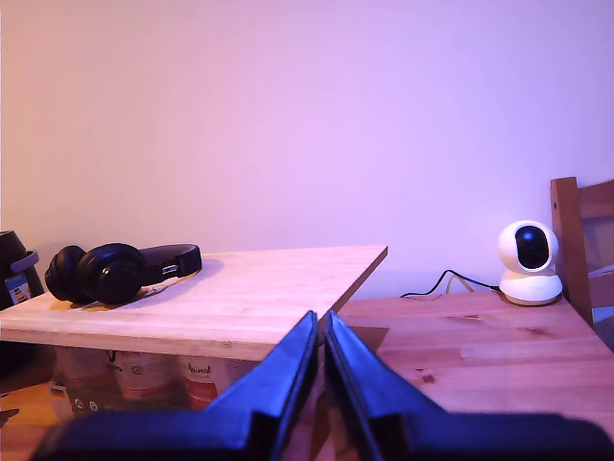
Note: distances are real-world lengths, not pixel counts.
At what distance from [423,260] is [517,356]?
0.260 meters

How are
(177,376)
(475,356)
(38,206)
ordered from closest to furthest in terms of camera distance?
(177,376), (475,356), (38,206)

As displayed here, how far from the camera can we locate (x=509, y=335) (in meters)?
0.589

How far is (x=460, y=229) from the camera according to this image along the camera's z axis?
741 mm

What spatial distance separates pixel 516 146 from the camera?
27.21 inches

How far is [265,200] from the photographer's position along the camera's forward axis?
31.72 inches

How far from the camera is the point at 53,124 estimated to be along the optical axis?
34.15 inches

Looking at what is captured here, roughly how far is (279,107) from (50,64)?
463mm

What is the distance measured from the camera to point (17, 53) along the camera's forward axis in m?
0.847

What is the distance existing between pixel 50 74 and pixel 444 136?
74.5 centimetres

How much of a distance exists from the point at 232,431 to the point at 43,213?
1034mm

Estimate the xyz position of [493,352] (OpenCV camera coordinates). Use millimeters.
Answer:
(229, 155, 555)

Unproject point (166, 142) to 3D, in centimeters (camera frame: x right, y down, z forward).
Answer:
(-27.5, -16.5, 82.3)

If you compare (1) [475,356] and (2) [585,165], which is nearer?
(1) [475,356]

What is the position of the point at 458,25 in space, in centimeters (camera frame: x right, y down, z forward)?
(22.1, -31.3, 66.9)

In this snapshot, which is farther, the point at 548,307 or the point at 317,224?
the point at 317,224

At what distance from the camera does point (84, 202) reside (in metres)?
0.895

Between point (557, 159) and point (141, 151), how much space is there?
0.726 meters

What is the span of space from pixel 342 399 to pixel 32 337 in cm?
50.9

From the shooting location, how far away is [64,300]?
0.542 meters

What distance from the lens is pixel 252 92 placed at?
763mm

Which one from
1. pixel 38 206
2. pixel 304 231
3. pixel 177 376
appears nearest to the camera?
pixel 177 376

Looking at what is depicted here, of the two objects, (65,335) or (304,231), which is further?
(304,231)
